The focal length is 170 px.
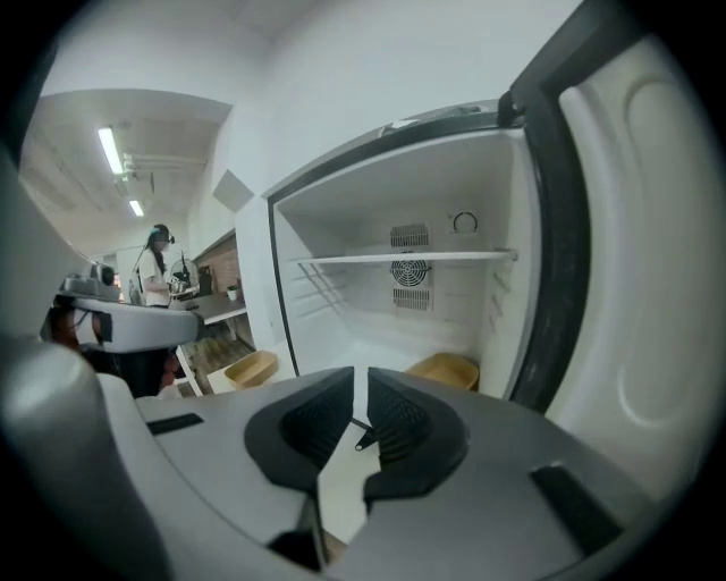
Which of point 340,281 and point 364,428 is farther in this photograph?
point 340,281

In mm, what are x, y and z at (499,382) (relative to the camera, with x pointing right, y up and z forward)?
(161, -112, 153)

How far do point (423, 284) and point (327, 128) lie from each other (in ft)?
2.02

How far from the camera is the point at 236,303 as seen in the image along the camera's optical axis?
1432 mm

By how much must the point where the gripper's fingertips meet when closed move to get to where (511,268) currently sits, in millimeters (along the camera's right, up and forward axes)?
(173, 74, 49)

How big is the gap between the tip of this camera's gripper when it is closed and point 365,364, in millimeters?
370

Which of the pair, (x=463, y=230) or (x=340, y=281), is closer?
(x=463, y=230)

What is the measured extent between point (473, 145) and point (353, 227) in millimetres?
346

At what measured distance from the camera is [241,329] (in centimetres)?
205.9

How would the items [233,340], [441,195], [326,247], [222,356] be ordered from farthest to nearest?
1. [233,340]
2. [222,356]
3. [326,247]
4. [441,195]

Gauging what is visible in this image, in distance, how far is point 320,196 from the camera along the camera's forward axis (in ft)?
0.87

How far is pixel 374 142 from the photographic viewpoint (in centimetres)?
16.1

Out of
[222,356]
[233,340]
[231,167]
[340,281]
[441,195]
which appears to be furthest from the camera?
[233,340]

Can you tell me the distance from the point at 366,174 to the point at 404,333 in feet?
1.21

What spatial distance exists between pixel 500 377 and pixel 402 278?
0.28m

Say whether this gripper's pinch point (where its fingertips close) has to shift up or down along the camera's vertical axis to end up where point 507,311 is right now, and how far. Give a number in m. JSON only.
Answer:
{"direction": "up", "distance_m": 0.024}

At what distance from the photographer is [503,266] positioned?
189mm

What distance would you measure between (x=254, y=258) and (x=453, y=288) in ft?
3.26

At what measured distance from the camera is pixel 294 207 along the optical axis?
0.961 feet

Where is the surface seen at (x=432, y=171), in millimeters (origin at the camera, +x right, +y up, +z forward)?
(90, 148, 187)

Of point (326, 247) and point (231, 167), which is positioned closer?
point (326, 247)

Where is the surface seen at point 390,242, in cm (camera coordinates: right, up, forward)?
(6.8, 10.7, 39.6)

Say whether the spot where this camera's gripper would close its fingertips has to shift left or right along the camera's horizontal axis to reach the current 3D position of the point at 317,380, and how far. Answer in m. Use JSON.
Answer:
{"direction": "left", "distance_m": 0.018}

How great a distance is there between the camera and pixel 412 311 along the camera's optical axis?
404 millimetres

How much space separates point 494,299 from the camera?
24.6 centimetres

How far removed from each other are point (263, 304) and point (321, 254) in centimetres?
74.4

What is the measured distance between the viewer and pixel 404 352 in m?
0.44
